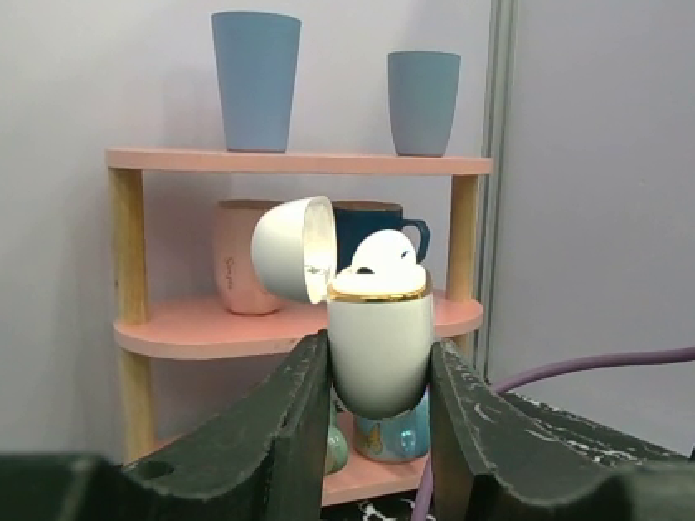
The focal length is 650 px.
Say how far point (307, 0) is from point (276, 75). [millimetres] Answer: I'd say 231 millimetres.
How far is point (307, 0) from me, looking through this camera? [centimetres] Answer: Maybe 80.8 centimetres.
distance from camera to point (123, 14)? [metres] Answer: I'd say 0.678 metres.
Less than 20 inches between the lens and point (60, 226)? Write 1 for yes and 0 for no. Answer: 0
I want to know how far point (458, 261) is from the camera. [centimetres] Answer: Depth: 74.4 centimetres.
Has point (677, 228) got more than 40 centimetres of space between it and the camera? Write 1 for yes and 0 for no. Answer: 1
